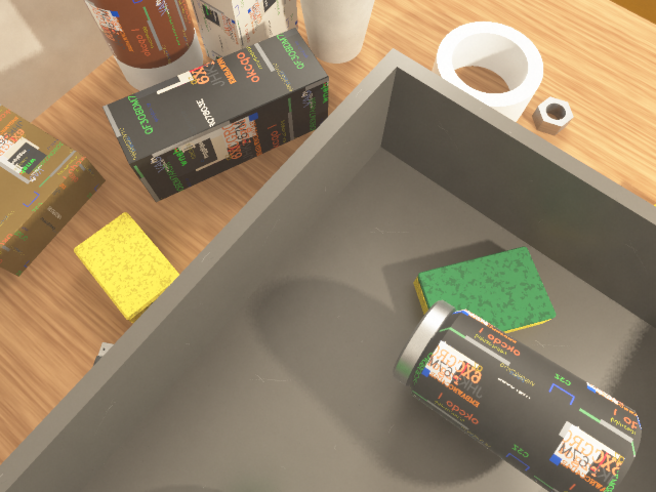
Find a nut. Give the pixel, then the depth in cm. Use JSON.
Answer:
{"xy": [557, 111], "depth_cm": 51.8}

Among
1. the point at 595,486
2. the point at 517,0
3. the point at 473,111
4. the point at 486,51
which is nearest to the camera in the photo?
the point at 595,486

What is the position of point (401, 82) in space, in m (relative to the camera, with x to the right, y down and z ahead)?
(0.060, -0.135, 0.407)

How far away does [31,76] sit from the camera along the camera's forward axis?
1.941ft

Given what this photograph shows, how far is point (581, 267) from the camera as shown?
44.1cm

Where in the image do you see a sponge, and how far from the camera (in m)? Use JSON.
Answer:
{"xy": [490, 289], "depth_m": 0.424}

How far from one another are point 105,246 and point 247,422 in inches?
7.66

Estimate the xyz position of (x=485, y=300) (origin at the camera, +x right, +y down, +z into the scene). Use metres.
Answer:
(0.134, 0.047, 0.420)

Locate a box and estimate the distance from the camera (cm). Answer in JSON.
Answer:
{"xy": [220, 114], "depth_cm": 43.1}

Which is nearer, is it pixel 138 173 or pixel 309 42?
pixel 138 173

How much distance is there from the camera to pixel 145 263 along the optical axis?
423mm

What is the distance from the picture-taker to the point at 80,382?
304 millimetres

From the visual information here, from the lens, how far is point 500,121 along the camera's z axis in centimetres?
37.7

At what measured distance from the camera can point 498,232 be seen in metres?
0.472

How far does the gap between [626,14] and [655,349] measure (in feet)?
1.290

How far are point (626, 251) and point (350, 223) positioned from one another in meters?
0.231

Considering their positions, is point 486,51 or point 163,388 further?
point 486,51

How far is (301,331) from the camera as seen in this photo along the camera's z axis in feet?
1.426

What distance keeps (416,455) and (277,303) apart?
0.564 ft

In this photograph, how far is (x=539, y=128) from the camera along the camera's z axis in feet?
1.683
